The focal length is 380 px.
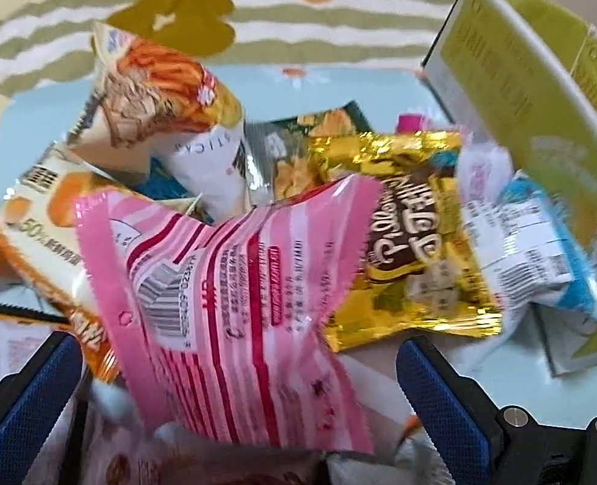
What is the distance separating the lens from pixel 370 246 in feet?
0.511

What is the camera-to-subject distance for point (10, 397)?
0.063 meters

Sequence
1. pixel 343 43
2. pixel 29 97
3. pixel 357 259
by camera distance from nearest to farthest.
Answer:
pixel 357 259
pixel 29 97
pixel 343 43

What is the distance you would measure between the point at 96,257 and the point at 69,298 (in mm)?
34

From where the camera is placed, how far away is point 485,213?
0.595 ft

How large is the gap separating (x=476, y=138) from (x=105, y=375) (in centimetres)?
31.1

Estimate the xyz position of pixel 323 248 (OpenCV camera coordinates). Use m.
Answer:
(0.007, 0.002, 0.113)

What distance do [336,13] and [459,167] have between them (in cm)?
61.4

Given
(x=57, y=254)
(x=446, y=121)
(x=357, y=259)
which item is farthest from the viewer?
(x=446, y=121)

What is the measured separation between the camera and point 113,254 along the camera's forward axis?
125mm

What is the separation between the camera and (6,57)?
0.464 meters

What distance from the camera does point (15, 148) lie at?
0.211 metres

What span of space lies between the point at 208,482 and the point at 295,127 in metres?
0.226

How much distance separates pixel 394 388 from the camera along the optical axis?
0.568 ft

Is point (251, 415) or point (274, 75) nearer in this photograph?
point (251, 415)

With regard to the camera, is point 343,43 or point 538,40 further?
point 343,43

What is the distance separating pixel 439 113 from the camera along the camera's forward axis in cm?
32.0

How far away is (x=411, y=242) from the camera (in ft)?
0.503

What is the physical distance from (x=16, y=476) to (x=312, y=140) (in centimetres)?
21.0

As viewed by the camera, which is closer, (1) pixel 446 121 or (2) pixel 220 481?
(2) pixel 220 481

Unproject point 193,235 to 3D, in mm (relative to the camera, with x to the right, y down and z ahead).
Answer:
(-36, -2, 124)

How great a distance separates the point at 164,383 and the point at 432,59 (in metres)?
0.344

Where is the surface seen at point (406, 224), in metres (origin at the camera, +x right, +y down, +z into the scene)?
(0.046, -0.007, 0.155)
